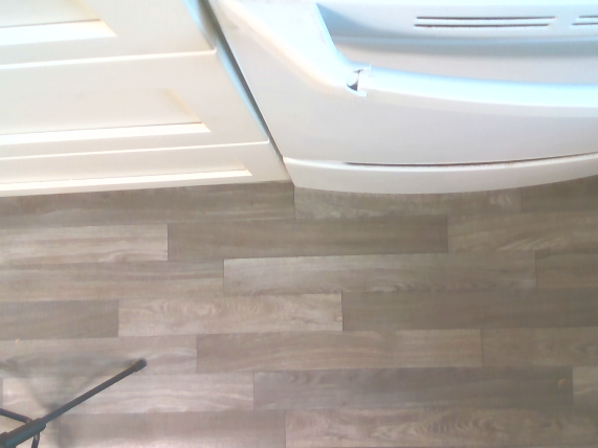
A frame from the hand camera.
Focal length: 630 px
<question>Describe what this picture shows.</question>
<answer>The picture looks down at a brownish-grey plank floor, with white panelled cabinet fronts and a white appliance along the top and a thin black leg or rod at the lower left.</answer>
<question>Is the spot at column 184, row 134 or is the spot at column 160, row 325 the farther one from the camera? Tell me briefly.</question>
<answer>The spot at column 160, row 325, I'd say.</answer>
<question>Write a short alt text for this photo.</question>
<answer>A wood-look plank floor in front of white cabinetry and a white appliance.</answer>
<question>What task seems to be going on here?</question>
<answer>No clear task is under way, as nothing is being held or moved in view.</answer>
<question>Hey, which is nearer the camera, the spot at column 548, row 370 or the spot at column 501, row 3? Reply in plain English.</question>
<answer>The spot at column 501, row 3, by the look of it.</answer>
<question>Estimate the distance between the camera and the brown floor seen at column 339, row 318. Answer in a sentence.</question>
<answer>The brown floor seen at column 339, row 318 sits about 1.097 m away.</answer>
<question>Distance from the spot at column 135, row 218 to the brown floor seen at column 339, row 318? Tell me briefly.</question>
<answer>Approximately 0.397 m.</answer>
